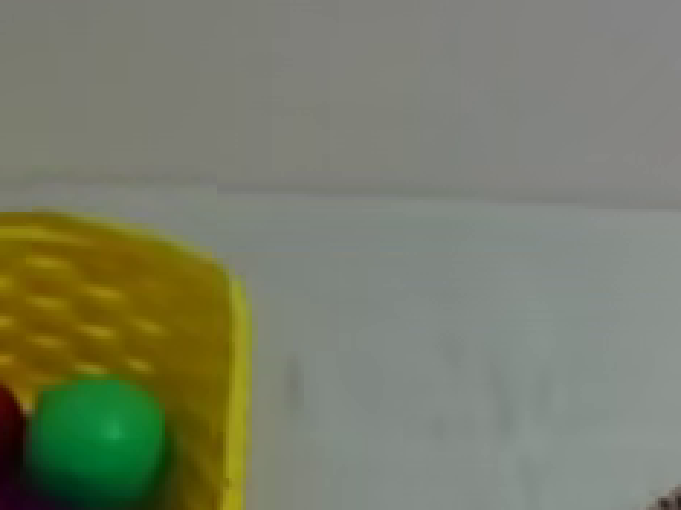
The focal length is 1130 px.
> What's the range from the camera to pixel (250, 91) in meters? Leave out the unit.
0.684
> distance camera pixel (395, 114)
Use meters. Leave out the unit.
0.703
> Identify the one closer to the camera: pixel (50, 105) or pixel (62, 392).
pixel (62, 392)
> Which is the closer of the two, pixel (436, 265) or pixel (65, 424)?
pixel (65, 424)
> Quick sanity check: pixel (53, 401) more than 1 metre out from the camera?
Nope.
